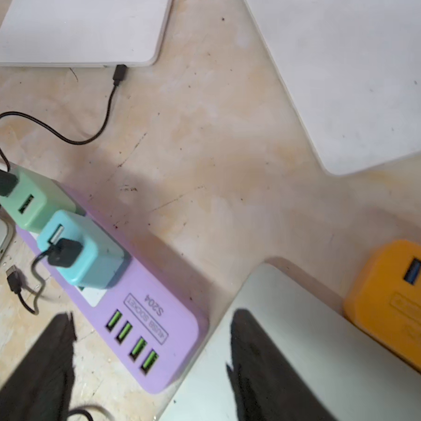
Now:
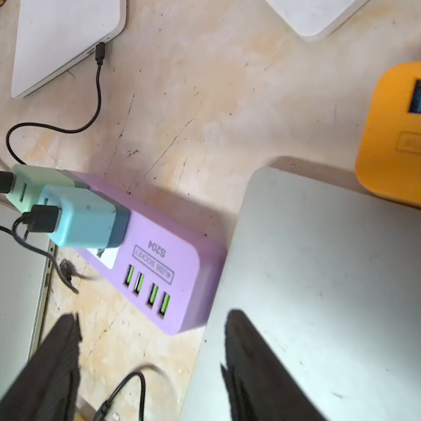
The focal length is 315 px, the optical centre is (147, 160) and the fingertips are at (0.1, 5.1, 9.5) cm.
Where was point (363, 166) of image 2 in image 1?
[361, 306]
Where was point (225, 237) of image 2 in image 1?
[210, 307]
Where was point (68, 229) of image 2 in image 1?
[86, 269]
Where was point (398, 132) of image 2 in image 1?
[393, 291]
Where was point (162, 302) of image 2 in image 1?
[146, 358]
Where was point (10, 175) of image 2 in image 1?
[14, 179]
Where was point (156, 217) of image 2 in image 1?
[155, 271]
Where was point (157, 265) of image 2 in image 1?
[151, 321]
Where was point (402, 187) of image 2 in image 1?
[386, 333]
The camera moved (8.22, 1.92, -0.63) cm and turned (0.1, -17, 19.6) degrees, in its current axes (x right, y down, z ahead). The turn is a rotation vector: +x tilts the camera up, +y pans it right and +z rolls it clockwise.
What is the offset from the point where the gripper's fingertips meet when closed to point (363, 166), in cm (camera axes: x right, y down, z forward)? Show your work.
Match in image 1: (361, 306)
Lens distortion: small
Without the rotation = (361, 306) rotated by (-0.1, 17, -19.6) degrees = (595, 230)
Parallax in x = 595 - 363 = 232 px
Pixels from centre = 595 - 147 = 448 px
Depth = (focal length * move right - pixels from centre * move ahead) / parallax = (315 * 8.22 - 448 * (-0.63)) / 232 = (2589.3 - (-282.24)) / 232 = 2871.54 / 232 = 12.4 cm
Right of the camera = (x - centre x) * depth / focal length = (363 - 147) * 12.4 / 315 = 8.5 cm
Down from the camera = (y - centre y) * depth / focal length = (166 - 160) * 12.4 / 315 = 0.2 cm
From the fingertips = (right, down, depth) - fingertips = (8.5, 0.2, 12.4) - (0.1, 5.1, 9.5) = (8.4, -4.9, 2.9) cm
Between the fingers? no
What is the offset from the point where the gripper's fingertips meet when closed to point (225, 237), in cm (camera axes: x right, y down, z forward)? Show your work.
Match in image 1: (210, 307)
Lens distortion: small
Without the rotation = (210, 307) rotated by (-0.1, 17, -19.6) degrees = (370, 277)
Parallax in x = 370 - 225 = 145 px
Pixels from centre = 370 - 147 = 223 px
Depth = (focal length * move right - pixels from centre * move ahead) / parallax = (315 * 8.22 - 223 * (-0.63)) / 145 = (2589.3 - (-140.49)) / 145 = 2729.79 / 145 = 18.8 cm
Right of the camera ~ 4.6 cm
Down from the camera ~ 4.3 cm
From the fingertips = (right, down, depth) - fingertips = (4.6, 4.3, 18.8) - (0.1, 5.1, 9.5) = (4.5, -0.8, 9.3) cm
Between the fingers? no
